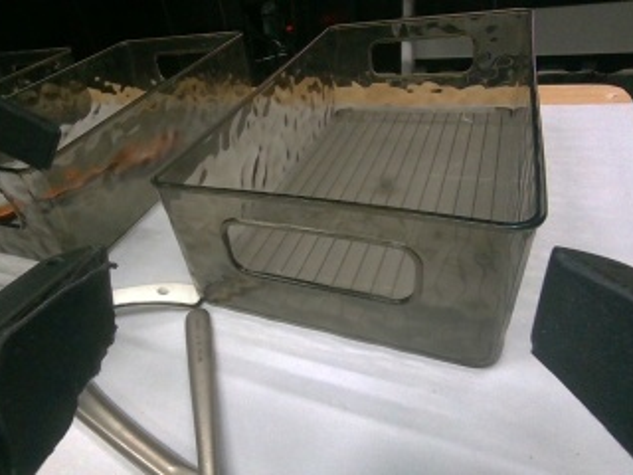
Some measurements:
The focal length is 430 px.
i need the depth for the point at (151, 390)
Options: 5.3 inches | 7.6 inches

7.6 inches

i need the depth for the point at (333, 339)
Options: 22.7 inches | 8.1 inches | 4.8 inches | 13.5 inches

8.1 inches

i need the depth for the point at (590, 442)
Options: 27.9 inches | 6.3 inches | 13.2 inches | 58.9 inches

6.3 inches

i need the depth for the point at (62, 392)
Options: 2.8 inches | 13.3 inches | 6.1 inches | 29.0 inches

2.8 inches

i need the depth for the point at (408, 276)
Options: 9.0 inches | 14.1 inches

9.0 inches

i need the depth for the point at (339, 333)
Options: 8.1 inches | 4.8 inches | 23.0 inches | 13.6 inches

8.1 inches

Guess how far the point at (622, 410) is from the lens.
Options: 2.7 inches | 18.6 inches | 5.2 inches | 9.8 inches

2.7 inches

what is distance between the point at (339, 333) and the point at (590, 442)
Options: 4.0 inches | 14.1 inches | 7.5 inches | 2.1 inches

4.0 inches

